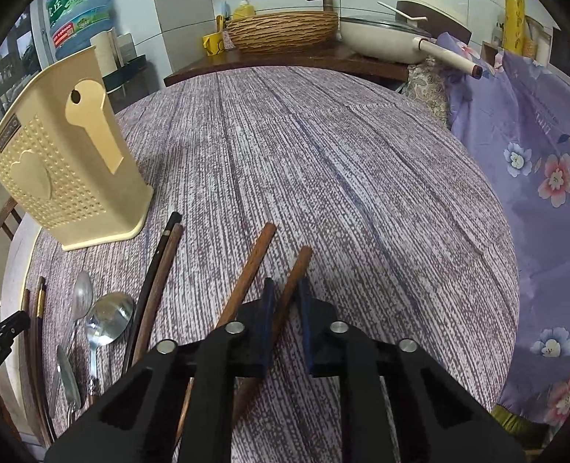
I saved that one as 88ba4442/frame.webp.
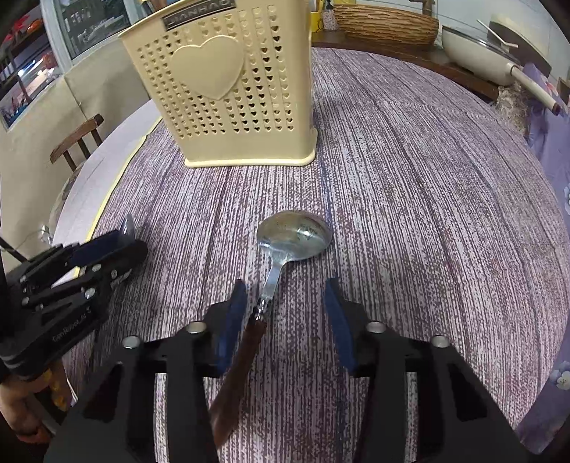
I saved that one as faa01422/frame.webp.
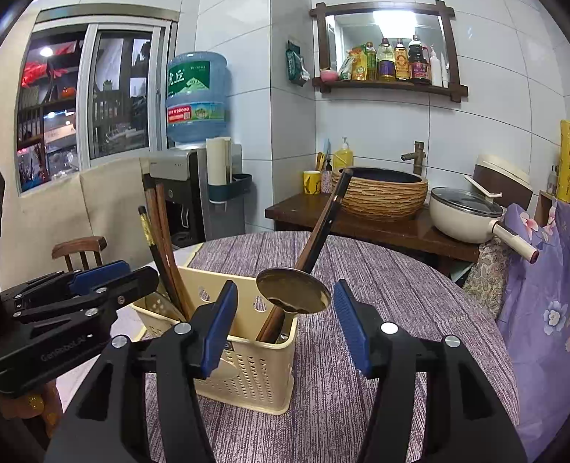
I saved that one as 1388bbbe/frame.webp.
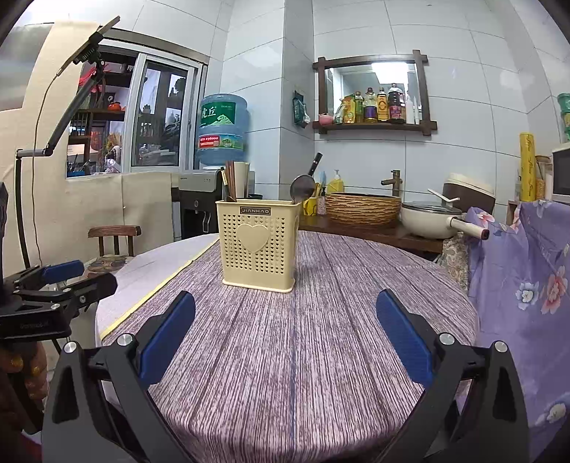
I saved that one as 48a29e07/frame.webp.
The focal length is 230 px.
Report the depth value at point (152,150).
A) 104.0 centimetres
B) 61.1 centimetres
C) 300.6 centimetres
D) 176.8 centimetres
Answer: A) 104.0 centimetres
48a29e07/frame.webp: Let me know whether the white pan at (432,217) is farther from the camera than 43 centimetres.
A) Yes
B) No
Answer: A) Yes
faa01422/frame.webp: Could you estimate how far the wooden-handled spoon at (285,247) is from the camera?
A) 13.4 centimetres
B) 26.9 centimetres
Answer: A) 13.4 centimetres
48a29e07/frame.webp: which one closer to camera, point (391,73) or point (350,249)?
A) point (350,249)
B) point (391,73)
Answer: A) point (350,249)
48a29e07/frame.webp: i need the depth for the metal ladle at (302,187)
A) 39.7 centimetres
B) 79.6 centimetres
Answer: A) 39.7 centimetres
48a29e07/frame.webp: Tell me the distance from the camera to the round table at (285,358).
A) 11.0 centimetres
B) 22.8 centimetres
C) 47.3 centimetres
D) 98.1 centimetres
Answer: B) 22.8 centimetres
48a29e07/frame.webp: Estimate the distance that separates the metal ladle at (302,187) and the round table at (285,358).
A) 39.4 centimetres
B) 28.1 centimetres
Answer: B) 28.1 centimetres
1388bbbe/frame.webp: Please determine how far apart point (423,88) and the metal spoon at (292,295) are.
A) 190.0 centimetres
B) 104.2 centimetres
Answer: B) 104.2 centimetres
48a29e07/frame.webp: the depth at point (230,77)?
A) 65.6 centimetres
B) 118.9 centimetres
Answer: B) 118.9 centimetres
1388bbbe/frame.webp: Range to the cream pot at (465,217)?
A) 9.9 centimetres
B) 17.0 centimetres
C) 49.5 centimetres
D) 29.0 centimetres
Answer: C) 49.5 centimetres
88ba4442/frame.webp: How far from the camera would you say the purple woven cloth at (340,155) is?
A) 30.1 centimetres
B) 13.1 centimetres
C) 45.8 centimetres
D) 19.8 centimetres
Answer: D) 19.8 centimetres
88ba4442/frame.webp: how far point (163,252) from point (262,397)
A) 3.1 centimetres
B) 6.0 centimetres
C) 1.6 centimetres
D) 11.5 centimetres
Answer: D) 11.5 centimetres
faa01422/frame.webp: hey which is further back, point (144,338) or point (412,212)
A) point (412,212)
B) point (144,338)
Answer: A) point (412,212)
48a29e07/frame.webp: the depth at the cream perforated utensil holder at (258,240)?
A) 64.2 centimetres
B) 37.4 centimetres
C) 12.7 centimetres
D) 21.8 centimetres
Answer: B) 37.4 centimetres
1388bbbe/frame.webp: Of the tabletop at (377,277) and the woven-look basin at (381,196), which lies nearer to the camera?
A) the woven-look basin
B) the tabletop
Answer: B) the tabletop
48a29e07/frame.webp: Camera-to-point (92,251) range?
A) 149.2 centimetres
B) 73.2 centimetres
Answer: B) 73.2 centimetres
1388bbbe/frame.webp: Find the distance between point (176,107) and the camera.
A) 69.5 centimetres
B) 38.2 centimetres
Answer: A) 69.5 centimetres
